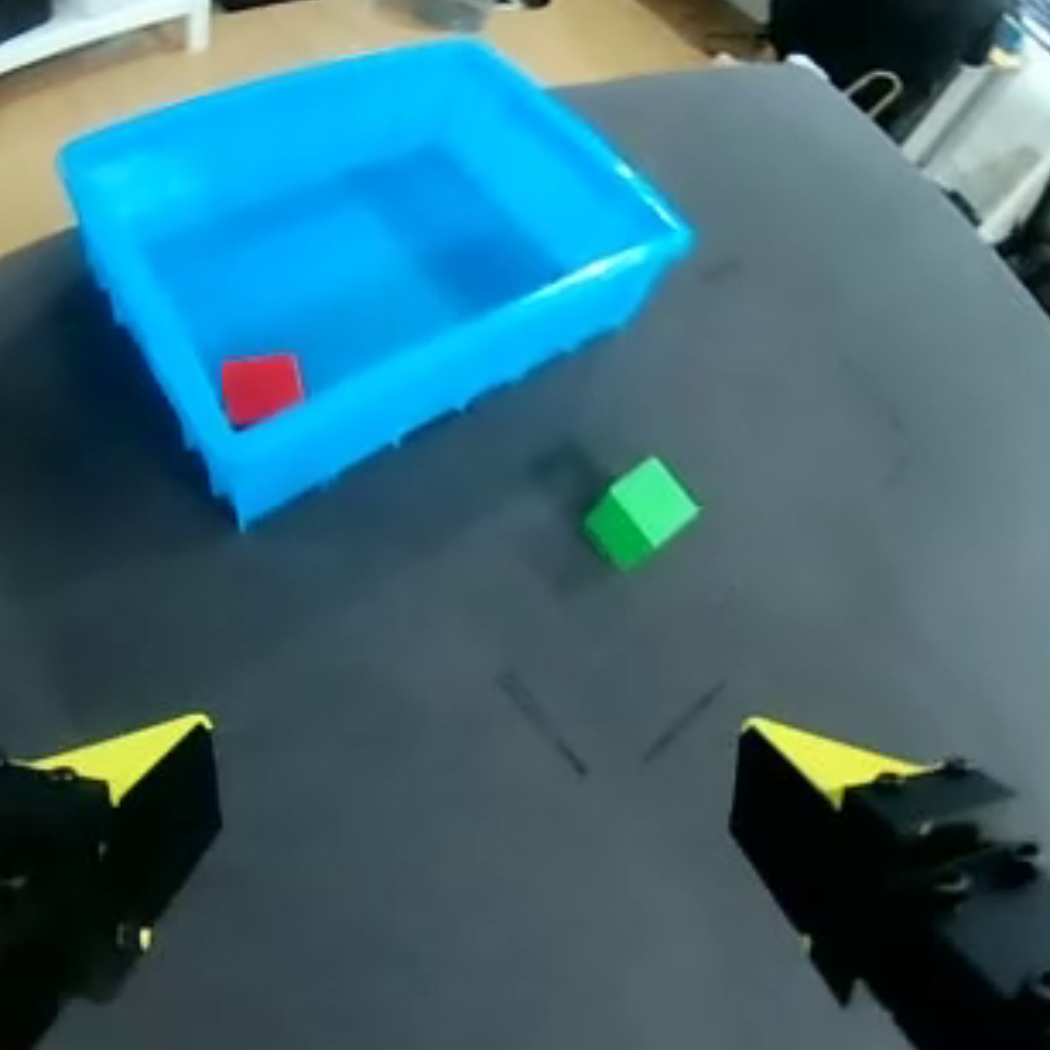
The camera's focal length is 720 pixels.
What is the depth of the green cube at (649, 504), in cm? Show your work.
Real size ~ 4.3 cm
Edges: (597, 548), (679, 480)
Size in pixels = sqrt((679 - 597)**2 + (548 - 480)**2) = 107 px
Distance = focal length * real size / size in pixels = 720 * 4.3 / 107 = 28.9 cm
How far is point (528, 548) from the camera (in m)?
0.289
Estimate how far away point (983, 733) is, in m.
0.302
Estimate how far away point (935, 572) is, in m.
0.344
